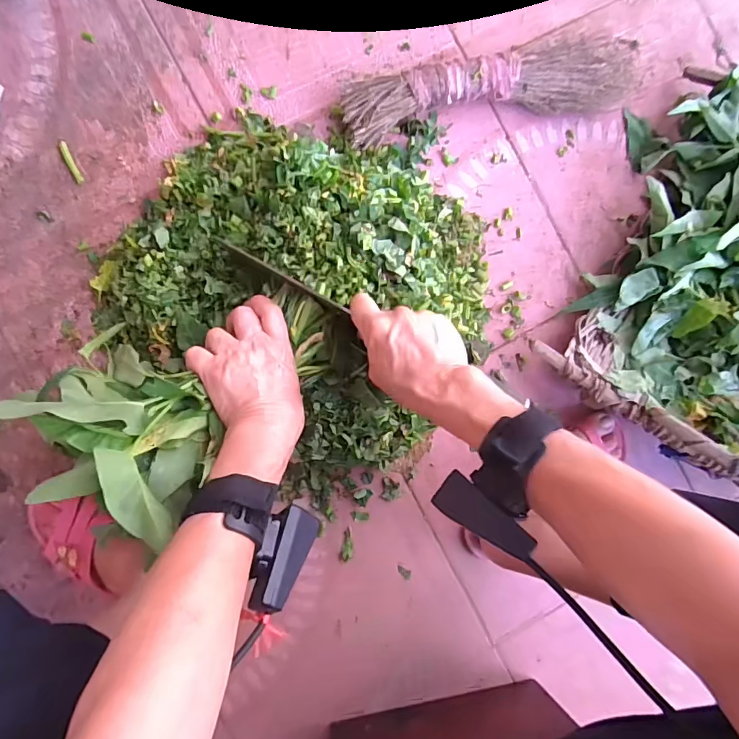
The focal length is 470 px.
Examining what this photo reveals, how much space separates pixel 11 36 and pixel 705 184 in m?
0.781

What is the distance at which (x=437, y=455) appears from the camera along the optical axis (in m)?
0.534

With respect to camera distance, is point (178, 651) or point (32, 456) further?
point (32, 456)

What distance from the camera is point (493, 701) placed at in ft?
1.785

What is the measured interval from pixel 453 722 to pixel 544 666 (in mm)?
122

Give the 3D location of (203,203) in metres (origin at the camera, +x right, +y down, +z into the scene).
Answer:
(-0.165, -0.165, 0.465)

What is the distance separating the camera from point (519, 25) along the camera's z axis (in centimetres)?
56.3

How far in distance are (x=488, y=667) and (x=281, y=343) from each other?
454 mm

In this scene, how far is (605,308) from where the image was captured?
1.738ft

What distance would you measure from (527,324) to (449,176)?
0.639 feet

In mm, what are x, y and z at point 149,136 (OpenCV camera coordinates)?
(-243, -257, 517)

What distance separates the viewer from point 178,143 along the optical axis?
518 millimetres

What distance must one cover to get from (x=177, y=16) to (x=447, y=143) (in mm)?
331

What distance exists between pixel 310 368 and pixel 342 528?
0.653 feet

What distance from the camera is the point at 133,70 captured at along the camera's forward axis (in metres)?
0.517

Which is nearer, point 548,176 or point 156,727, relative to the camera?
point 156,727

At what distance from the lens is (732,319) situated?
494mm

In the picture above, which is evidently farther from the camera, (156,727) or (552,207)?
(552,207)

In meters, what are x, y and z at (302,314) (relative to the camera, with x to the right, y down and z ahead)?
(-0.060, -0.049, 0.416)

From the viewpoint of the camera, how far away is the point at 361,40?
54.5cm

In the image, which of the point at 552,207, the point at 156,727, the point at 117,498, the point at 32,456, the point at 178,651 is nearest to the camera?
the point at 156,727

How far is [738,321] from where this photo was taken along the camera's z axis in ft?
1.606

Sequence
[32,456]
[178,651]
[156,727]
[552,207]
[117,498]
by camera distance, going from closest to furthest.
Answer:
1. [156,727]
2. [178,651]
3. [117,498]
4. [32,456]
5. [552,207]
